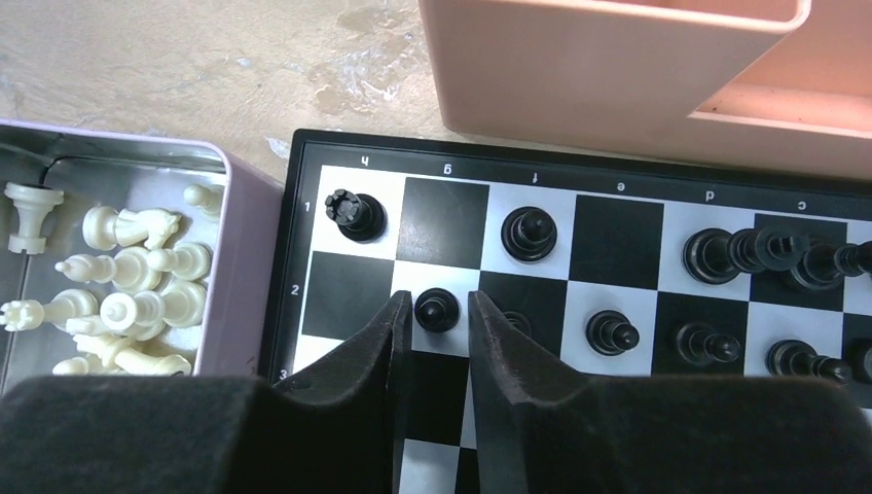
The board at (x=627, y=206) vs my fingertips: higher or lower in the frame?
The board at (x=627, y=206) is higher in the frame.

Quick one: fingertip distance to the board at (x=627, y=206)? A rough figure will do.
75 mm, roughly.

